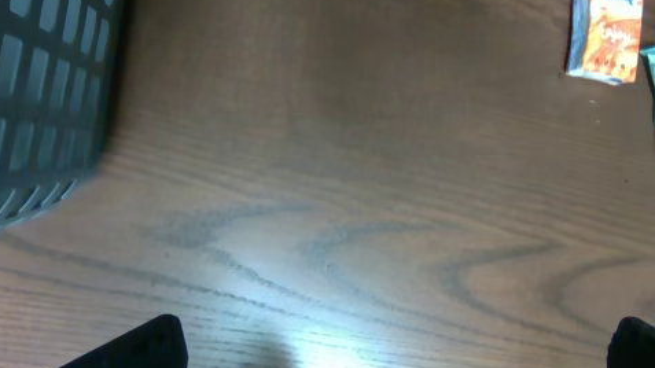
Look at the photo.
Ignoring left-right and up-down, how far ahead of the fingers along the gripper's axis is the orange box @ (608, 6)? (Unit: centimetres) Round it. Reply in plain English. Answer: 31cm.
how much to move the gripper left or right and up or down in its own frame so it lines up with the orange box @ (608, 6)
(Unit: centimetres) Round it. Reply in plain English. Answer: You'd move 17cm to the right and 4cm up.
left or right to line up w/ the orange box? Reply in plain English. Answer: Right, no doubt.
